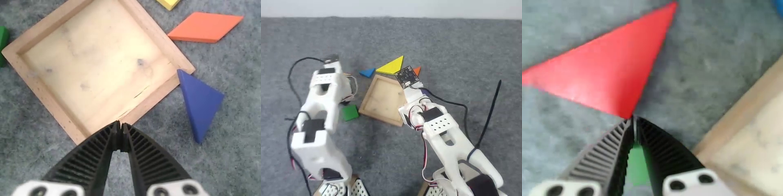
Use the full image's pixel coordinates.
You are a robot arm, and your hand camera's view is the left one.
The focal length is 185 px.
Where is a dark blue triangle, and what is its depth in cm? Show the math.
Pixel: (200, 102)
Edges: (186, 107), (223, 97)
Apparent size = sqrt((223 - 186)**2 + (107 - 97)**2) = 38 px
True size ~ 3.4 cm
Depth = focal length * true size / apparent size = 185 * 3.4 / 38 = 16.6 cm
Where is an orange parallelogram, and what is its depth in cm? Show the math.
Pixel: (204, 28)
Edges: (204, 42), (206, 12)
Apparent size = sqrt((206 - 204)**2 + (42 - 12)**2) = 30 px
True size ~ 2.8 cm
Depth = focal length * true size / apparent size = 185 * 2.8 / 30 = 17.3 cm
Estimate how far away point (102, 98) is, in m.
0.17
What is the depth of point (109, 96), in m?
0.17
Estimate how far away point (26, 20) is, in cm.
17.7
